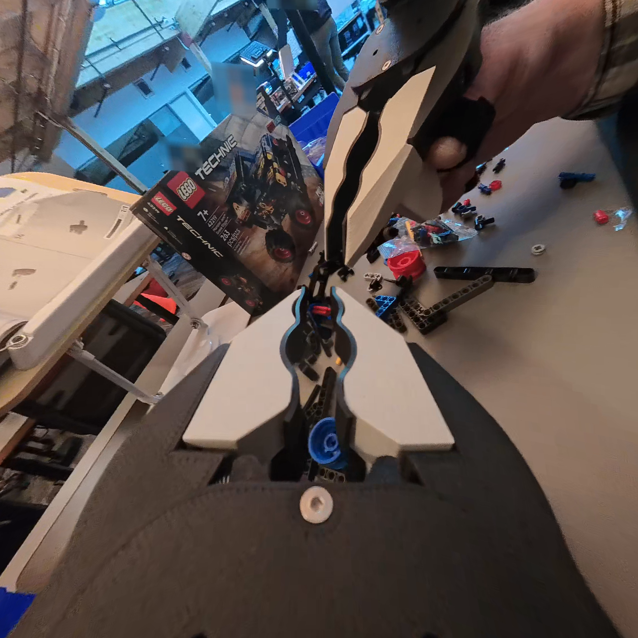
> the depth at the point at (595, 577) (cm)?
The point at (595, 577) sits about 10.4 cm away.
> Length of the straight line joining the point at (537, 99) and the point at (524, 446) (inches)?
Roughly 8.6 in.
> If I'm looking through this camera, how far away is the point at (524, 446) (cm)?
Roughly 13.9 cm.
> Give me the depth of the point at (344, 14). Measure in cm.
424.2 cm or so.
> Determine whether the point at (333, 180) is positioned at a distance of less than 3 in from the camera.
Nope
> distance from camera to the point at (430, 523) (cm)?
I'd say 4.7 cm.
